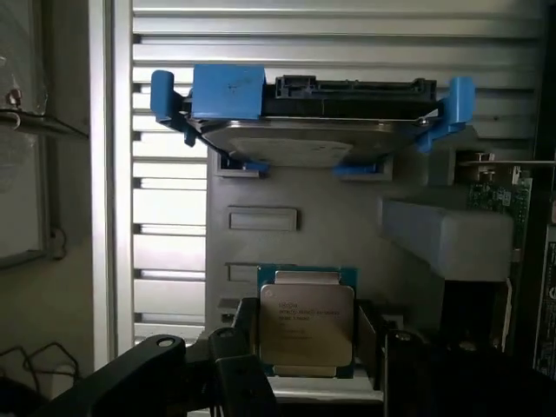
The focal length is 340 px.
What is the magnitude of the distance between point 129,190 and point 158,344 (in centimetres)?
22.2

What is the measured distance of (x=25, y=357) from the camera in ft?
3.943

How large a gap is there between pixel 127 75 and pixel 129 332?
0.223m

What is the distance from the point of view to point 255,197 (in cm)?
27.9

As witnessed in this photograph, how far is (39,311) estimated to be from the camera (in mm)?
1184

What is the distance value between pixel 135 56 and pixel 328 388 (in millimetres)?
326

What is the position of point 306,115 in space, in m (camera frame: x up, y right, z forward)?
(0.037, 0.011, 0.129)

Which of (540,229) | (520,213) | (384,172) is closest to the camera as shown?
(520,213)

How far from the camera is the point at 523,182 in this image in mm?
197

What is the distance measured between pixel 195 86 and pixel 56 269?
1291 mm

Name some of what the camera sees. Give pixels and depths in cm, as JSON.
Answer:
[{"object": "blue bracket", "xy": [228, 92], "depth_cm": 12.4}, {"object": "cpu", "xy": [306, 323], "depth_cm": 13.7}]

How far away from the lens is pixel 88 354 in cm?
118.5

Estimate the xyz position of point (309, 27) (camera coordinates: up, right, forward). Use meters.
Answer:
(0.150, 0.026, 0.276)

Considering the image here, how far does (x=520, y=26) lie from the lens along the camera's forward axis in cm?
26.8

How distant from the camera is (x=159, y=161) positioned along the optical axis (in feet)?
0.952

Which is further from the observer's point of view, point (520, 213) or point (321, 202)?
point (321, 202)

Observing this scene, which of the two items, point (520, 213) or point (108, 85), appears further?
point (108, 85)

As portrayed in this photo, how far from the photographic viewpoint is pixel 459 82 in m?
0.116
